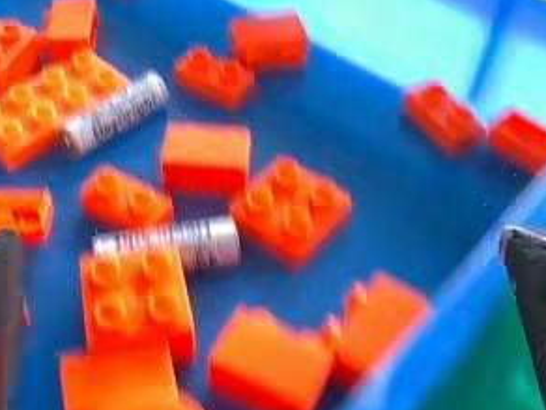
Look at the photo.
(1) Could you estimate how far the point at <474, 15> is from the camera? No need to be exact. Tell me briefly.
Solution: Approximately 26 centimeters.
(2) Where along the depth axis is the point at <502, 62>, counting from the camera? No need to be exact. Tell me briefly.
Solution: Somewhere near 27 centimeters.
(3) The point at <346, 77> further away than the point at <86, 349>? (yes/no)
Solution: Yes
(4) Tell me the distance between the point at <346, 77> and the point at <502, 62>. No need to be exact. Tell me briefly.
Solution: Estimated: 6 centimeters.
(5) 10 centimeters — is the point at <88, 300> closer than that to the camera? (yes/no)
Solution: No
(6) what depth is the point at <230, 296> at
No need to be exact. Tell me briefly.
Solution: Around 22 centimeters.
(7) Tell me the distance between the point at <86, 349> and the point at <230, 296>. No need to be exact. Tell me briefly.
Solution: They're about 5 centimeters apart.
(8) Range to the point at <358, 268>? No need to be exact. Tell me briefly.
Solution: Estimated at 23 centimeters.
